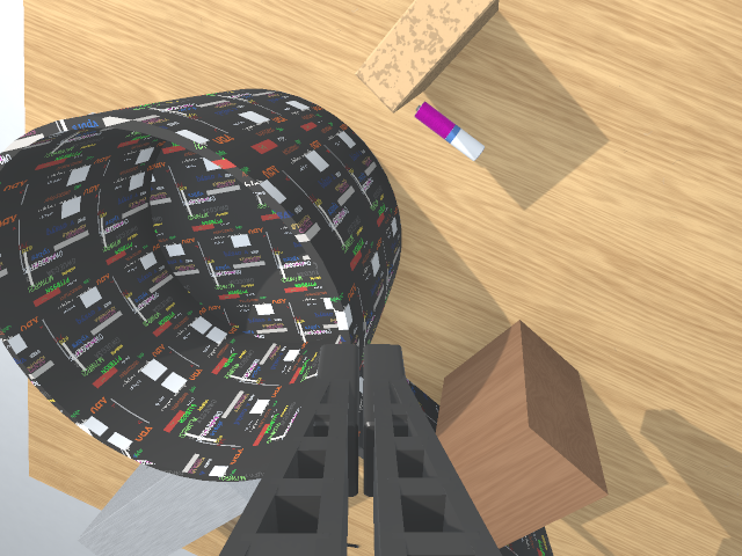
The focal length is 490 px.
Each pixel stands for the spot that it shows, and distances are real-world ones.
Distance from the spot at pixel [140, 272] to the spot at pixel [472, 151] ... 24.2 centimetres
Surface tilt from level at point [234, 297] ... 0°
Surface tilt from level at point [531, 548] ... 78°
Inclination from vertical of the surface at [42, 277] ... 0°
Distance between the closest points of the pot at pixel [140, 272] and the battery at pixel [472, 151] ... 3.5 centimetres
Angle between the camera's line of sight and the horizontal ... 61°
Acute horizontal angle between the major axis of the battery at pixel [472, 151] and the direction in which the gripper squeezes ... 33°
